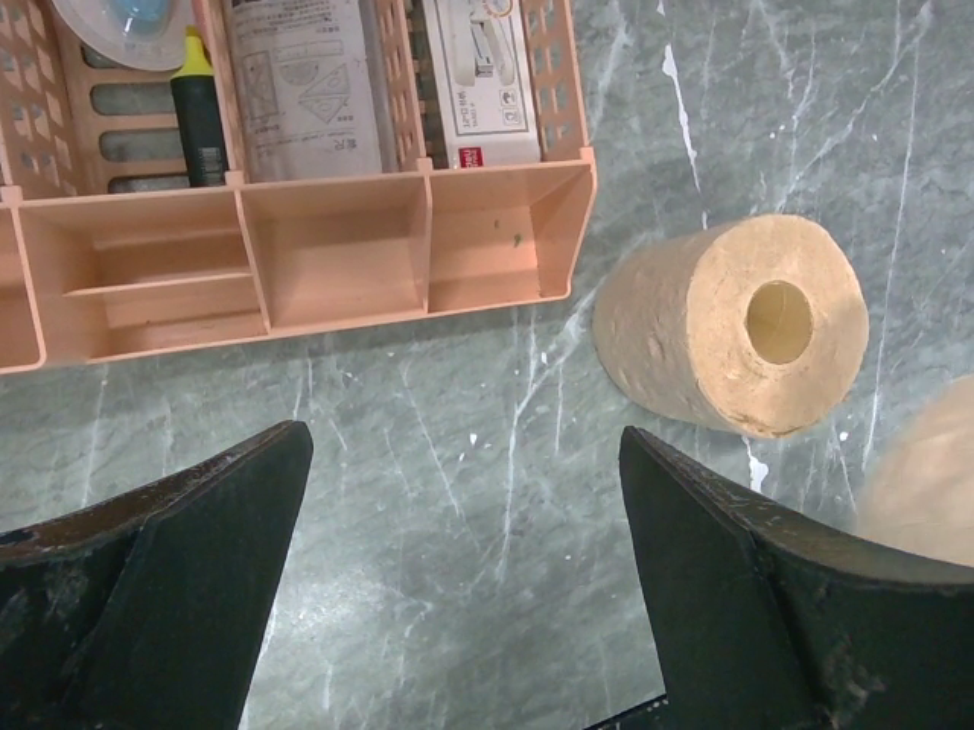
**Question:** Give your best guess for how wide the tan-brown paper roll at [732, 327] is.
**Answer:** 0.143 m

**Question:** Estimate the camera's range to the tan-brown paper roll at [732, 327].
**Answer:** 0.289 m

